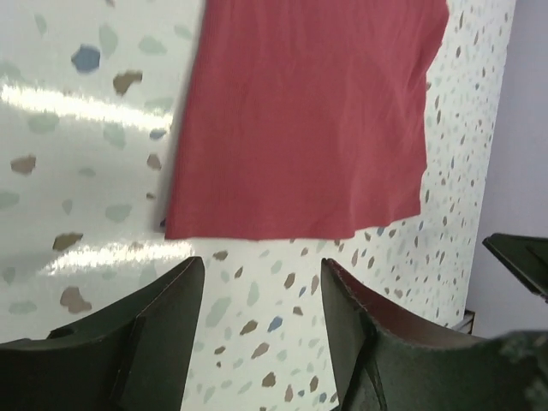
So is point x=172, y=113 further from the camera than 11 cm, would you say?

Yes

Tell me how far into the scene point x=303, y=302 sits, measured from the camera. Use centimetres. A rough figure will do. Just the number.

34

Give me the direct distance from point x=358, y=219 to point x=137, y=175. Use centimetres. A rough figure will do. Just the number.

25

Which lies at the greater depth: point x=358, y=219 or point x=221, y=17?

point x=358, y=219

How far is point x=303, y=302 away from point x=129, y=75? Use centimetres. A rough figure will do. Just the number.

25

